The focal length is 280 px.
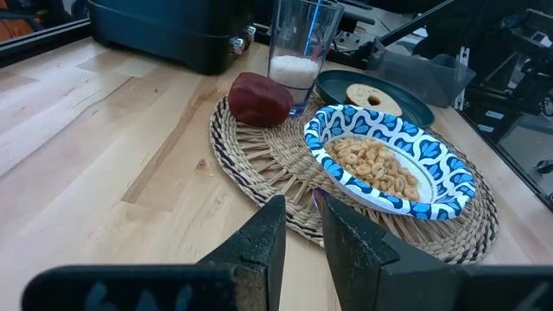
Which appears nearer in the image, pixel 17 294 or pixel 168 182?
pixel 17 294

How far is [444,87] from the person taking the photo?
56.5 centimetres

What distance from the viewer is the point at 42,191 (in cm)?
21.8

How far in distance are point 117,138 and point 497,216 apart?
0.428 m

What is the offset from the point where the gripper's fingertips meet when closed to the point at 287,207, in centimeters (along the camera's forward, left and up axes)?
(14.3, 0.3, -2.6)

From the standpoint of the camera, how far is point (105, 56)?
16.54 inches

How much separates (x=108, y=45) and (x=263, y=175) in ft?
1.232

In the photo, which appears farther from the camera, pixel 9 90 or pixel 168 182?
pixel 9 90

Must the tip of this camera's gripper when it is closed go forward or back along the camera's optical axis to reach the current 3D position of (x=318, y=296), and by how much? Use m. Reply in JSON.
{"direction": "forward", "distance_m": 0.092}

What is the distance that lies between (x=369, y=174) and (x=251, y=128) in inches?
5.94

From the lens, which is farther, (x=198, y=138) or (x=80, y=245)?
(x=198, y=138)

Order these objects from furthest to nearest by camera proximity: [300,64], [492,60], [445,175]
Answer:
[492,60] → [300,64] → [445,175]

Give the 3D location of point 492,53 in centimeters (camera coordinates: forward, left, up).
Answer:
(65.0, -50.3, 24.4)

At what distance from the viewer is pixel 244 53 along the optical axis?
569 mm

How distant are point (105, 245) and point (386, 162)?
0.841ft

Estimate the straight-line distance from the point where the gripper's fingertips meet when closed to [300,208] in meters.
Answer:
0.149

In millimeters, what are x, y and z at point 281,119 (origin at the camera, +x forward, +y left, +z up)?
(346, -3, 47)

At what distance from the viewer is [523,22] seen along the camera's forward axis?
24.28 inches

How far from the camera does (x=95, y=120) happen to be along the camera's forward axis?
300 millimetres

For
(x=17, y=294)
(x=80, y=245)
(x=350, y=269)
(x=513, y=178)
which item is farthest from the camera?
(x=513, y=178)

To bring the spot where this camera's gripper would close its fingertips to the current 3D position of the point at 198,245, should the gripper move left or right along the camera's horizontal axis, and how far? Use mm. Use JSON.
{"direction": "left", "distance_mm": 71}

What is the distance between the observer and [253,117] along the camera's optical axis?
33.4 centimetres

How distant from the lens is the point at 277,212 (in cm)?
8.6

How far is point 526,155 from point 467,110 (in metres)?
2.684

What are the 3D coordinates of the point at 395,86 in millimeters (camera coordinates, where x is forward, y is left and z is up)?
(503, -210, 128)

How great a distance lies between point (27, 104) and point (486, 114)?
0.916 m

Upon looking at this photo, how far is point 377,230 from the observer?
75 millimetres
